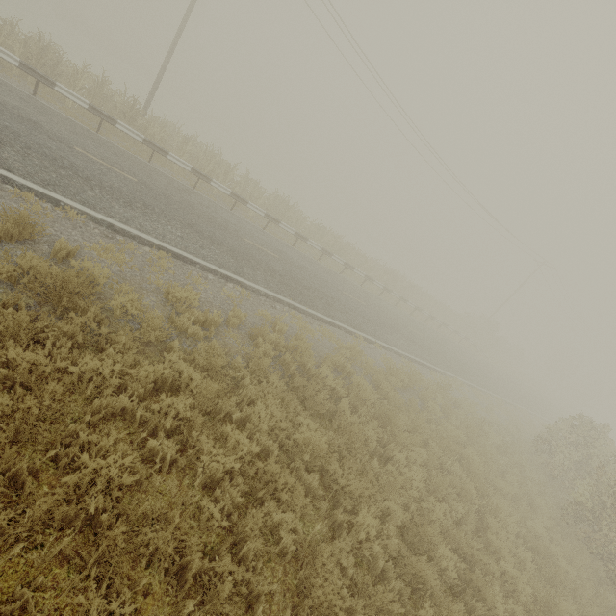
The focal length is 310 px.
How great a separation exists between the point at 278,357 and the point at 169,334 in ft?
8.76

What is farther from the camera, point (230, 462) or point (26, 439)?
point (230, 462)

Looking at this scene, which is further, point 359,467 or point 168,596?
point 359,467

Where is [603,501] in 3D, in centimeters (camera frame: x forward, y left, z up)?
(995, -953, -626)

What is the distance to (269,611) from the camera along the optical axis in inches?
139

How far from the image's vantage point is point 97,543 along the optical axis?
294 centimetres

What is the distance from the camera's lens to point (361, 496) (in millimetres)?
5445

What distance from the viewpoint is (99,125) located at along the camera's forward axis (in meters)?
12.2

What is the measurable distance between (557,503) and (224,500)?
13320mm

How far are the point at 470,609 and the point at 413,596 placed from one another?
3.69 feet

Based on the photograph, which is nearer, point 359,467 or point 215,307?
point 359,467

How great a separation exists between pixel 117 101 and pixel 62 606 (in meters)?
18.2

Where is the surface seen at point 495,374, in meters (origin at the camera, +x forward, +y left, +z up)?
(25.86, -15.72, -5.62)

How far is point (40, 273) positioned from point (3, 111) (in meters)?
7.28

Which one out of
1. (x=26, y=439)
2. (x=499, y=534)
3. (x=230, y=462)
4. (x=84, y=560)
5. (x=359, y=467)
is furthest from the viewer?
(x=499, y=534)

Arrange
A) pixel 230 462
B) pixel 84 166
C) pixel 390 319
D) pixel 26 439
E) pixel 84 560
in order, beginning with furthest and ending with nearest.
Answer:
pixel 390 319, pixel 84 166, pixel 230 462, pixel 26 439, pixel 84 560

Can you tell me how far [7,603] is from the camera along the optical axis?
2.49 m

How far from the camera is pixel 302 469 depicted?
16.5 feet

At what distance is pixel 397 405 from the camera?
8.93 m
